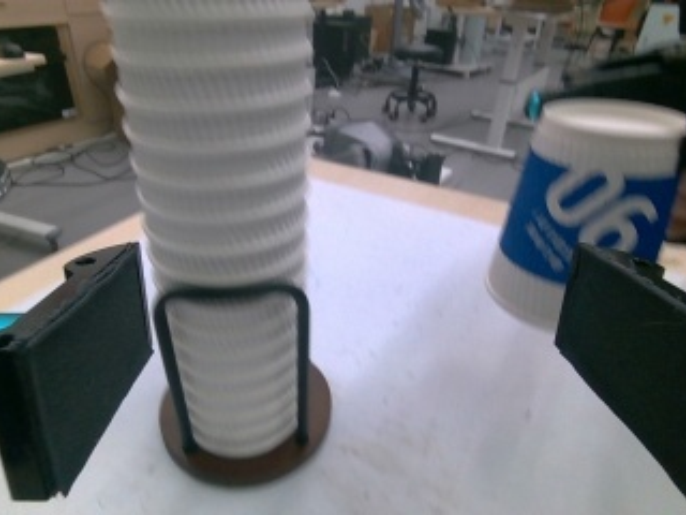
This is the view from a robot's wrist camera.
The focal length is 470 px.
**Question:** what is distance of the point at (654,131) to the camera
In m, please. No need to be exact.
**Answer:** 0.19 m

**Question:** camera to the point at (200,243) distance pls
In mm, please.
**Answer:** 188 mm

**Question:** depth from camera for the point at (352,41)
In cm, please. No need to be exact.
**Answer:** 357 cm

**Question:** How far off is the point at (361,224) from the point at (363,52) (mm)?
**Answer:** 3514 mm

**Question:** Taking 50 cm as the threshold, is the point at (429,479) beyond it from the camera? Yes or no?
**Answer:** no

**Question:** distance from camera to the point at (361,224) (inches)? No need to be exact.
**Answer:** 21 in

